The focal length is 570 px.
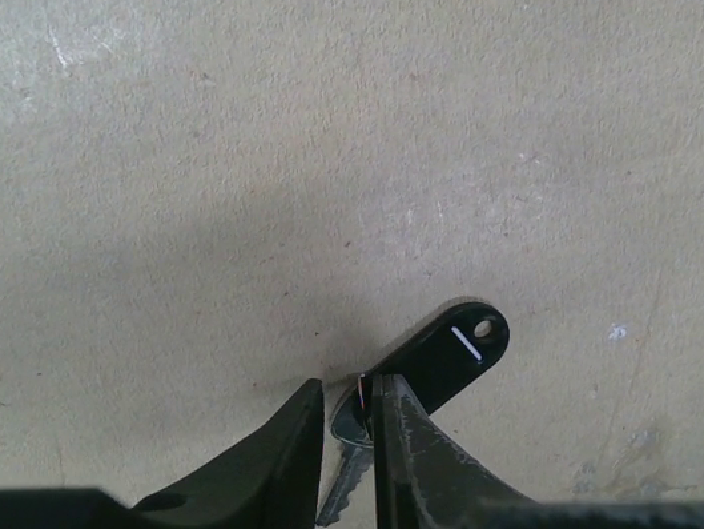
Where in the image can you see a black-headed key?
(446, 355)

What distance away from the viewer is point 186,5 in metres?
0.117

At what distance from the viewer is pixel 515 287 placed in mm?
150

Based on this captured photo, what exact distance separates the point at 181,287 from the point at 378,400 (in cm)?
5.4

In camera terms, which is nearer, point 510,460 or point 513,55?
point 513,55

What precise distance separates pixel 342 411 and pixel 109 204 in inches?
3.06

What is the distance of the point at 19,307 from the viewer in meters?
0.136

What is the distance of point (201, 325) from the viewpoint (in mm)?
143

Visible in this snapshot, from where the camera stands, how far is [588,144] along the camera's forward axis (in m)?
0.137

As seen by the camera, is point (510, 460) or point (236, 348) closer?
point (236, 348)

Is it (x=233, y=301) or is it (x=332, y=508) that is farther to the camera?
(x=332, y=508)

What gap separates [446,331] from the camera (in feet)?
0.484

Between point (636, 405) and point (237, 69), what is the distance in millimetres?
149

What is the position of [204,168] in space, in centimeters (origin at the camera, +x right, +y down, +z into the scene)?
(-3.2, -2.1, 12.9)

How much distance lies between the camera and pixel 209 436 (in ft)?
0.512

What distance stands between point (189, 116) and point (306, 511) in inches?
3.26

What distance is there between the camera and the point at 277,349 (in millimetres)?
148

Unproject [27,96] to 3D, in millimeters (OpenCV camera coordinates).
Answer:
(-65, -34, 120)
